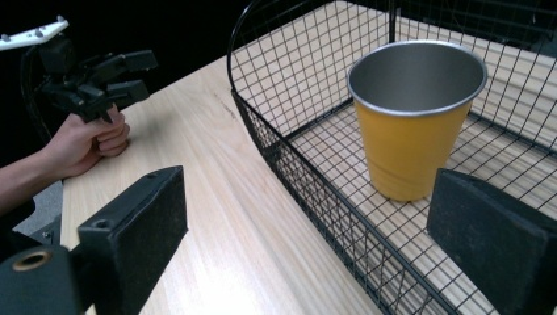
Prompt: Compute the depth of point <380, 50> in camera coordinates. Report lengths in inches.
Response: 8.7 in

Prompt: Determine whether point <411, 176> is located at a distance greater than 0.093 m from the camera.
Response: Yes

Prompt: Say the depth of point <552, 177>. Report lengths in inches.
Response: 9.5 in

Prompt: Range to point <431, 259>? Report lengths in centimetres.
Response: 22.1 cm

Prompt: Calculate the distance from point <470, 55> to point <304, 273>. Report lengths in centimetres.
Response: 20.4 cm

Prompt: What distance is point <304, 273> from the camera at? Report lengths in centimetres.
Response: 24.1 cm

